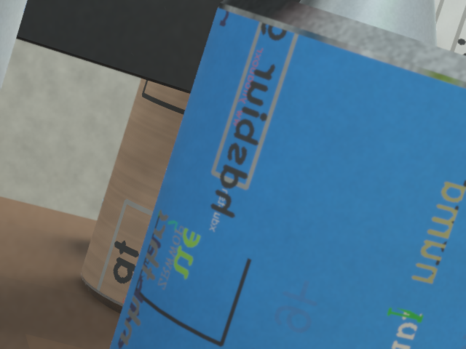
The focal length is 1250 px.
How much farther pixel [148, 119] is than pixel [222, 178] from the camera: 241 mm.
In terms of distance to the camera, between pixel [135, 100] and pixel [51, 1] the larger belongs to pixel [135, 100].
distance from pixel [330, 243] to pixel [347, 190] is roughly 9 mm
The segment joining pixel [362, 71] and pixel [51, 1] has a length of 221 mm.
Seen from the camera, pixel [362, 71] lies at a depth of 199 mm.
